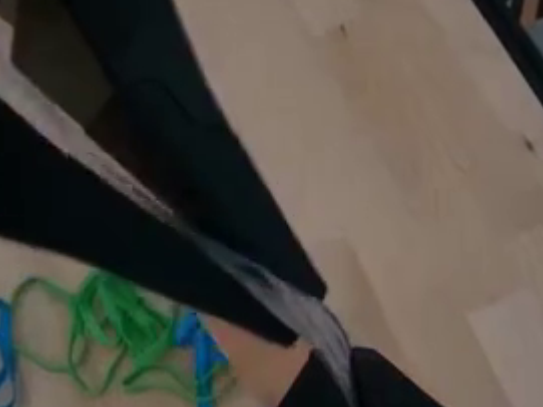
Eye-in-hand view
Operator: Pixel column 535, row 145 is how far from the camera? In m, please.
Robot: 0.427 meters.
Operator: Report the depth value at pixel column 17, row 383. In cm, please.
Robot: Approximately 38.4 centimeters.
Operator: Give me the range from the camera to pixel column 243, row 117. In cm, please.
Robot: Approximately 45.2 centimeters.
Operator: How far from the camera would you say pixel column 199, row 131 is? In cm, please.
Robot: Depth: 10.7 centimeters.
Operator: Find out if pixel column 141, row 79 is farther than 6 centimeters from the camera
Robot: yep
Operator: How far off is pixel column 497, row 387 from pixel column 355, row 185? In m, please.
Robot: Around 0.153 meters.
